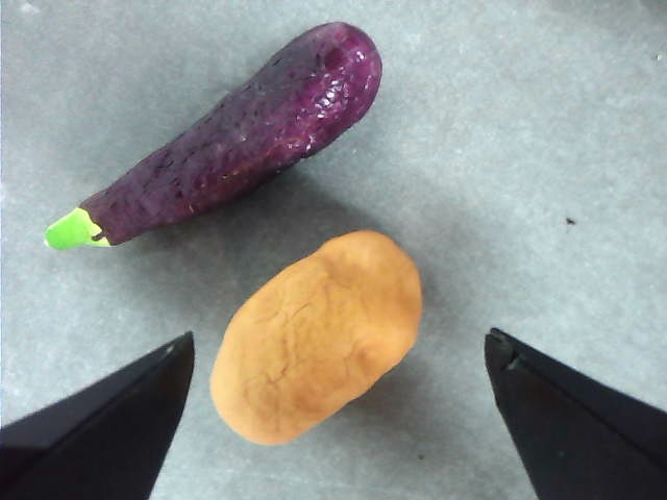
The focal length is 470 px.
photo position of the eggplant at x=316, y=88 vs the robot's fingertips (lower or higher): higher
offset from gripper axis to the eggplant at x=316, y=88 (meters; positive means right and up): [-0.01, 0.07]
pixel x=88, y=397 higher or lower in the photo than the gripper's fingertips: lower
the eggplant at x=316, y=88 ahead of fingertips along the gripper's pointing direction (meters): 0.08
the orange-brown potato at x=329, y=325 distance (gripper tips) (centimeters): 3
